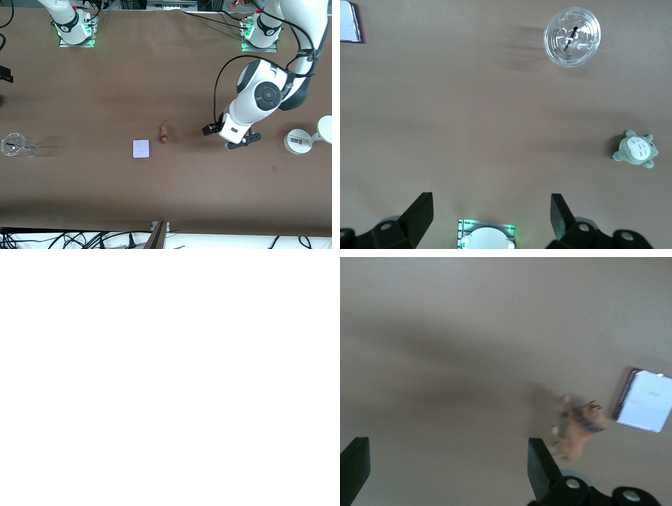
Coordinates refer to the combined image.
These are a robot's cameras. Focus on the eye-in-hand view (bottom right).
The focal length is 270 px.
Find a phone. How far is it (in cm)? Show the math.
Pixel: (650, 400)
Edges: (635, 427), (655, 372)
Span in pixels = √((655 - 635)² + (427 - 372)²) = 59 px
Real span ≈ 8.6 cm
Depth = focal length · real span / span in pixels = 270 · 8.6 / 59 = 39.4 cm
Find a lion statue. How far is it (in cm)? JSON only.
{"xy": [579, 428], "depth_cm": 34.3}
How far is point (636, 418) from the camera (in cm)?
39.5
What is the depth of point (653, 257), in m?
0.362
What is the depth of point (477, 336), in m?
0.356
